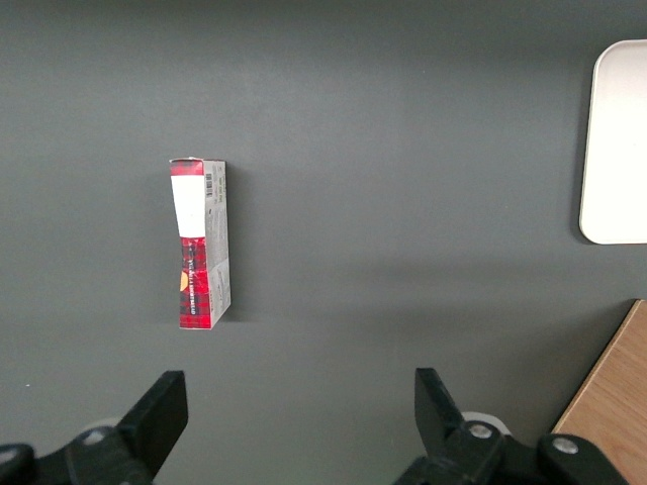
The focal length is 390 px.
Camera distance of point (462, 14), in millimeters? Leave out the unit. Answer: 503
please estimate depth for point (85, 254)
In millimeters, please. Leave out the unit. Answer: 561
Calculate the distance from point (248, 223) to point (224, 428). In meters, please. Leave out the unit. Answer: 0.330
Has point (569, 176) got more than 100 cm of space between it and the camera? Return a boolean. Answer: False
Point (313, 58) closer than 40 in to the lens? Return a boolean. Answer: True
